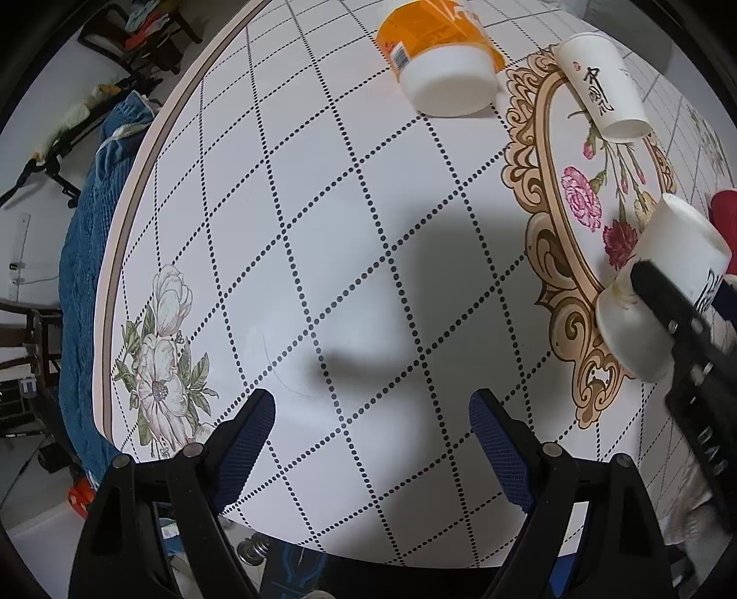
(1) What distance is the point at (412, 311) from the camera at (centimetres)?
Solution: 18.1 cm, roughly.
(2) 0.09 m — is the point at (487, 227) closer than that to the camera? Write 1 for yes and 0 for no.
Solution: 0
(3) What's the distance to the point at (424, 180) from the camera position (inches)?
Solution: 7.1 in or so.
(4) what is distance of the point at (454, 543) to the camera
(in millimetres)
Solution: About 175 mm from the camera.
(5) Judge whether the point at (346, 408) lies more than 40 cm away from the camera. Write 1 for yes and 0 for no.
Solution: 0
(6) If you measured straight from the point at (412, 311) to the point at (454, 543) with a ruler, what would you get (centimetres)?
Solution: Straight line: 20.5 cm.
